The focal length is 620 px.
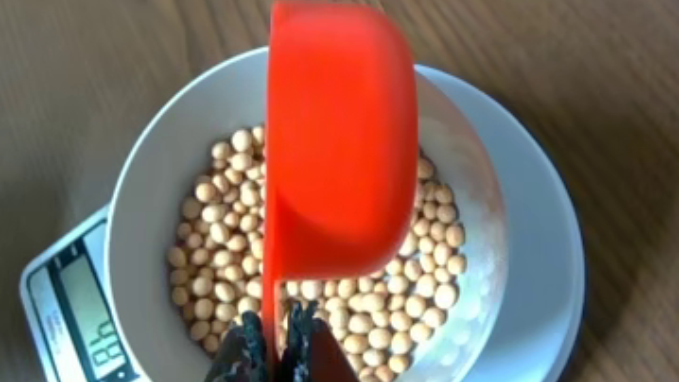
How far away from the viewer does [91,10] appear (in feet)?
1.04

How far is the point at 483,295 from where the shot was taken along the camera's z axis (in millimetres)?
175

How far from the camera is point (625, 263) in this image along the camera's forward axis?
0.24 metres

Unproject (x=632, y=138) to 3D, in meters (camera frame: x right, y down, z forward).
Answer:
(0.109, -0.020, 0.245)

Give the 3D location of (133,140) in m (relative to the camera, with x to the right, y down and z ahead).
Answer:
(-0.102, -0.025, 0.292)

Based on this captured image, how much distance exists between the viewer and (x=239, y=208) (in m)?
0.22

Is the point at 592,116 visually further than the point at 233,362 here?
Yes

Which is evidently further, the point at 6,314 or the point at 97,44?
the point at 97,44

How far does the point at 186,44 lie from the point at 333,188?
228 mm

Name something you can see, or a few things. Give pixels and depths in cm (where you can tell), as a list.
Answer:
- bowl (441, 345)
- scoop (341, 163): 9.7 cm
- beans (411, 297): 20.2 cm

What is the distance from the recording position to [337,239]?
97 mm

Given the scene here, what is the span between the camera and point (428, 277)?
20.2 centimetres

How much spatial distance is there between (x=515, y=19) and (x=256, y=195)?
13.5 centimetres

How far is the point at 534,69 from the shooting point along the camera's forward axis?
25.8 cm

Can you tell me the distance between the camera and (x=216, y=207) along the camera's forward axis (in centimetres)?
21.3

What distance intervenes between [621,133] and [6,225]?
284 millimetres

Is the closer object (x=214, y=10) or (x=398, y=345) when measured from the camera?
(x=398, y=345)
